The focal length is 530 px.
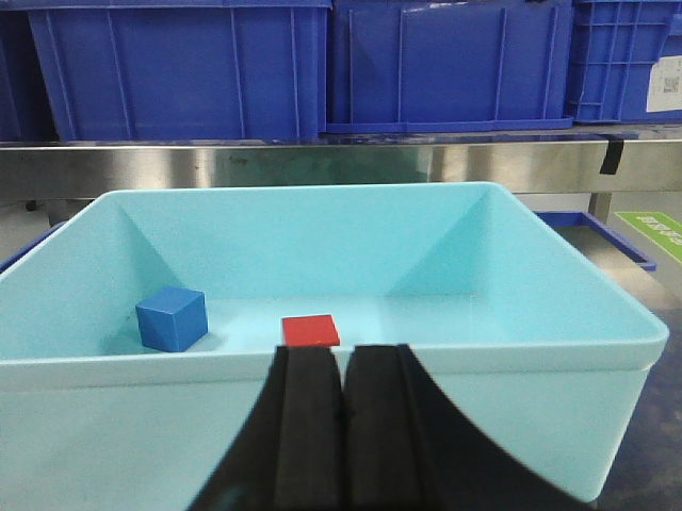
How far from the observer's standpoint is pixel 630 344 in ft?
0.719

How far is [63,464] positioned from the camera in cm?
23.1

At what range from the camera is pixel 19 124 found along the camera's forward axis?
0.639 metres

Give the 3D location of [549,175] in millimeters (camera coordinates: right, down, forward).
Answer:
(230, -70, 586)

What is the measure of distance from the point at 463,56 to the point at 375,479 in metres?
0.717

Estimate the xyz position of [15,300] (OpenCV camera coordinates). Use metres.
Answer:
(-0.177, 0.034, 0.290)

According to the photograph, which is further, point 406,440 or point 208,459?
point 208,459

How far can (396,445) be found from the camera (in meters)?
0.080

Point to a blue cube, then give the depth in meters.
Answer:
(172, 317), 0.364 meters

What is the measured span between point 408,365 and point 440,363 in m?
0.125

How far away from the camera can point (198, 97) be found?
2.052 ft

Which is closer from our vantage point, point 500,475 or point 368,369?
point 500,475

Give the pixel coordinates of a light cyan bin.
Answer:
[245, 402]

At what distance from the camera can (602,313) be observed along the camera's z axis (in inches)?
10.55

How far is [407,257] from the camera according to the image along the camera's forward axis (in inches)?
17.44

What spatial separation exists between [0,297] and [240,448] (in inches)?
10.07

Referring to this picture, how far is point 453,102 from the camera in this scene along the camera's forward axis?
73.4 cm

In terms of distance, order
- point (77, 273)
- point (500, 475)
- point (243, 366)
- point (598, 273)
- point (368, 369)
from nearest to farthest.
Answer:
point (500, 475) → point (368, 369) → point (243, 366) → point (598, 273) → point (77, 273)

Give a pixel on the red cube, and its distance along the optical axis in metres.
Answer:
(310, 331), 0.351 metres

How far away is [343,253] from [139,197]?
169 mm
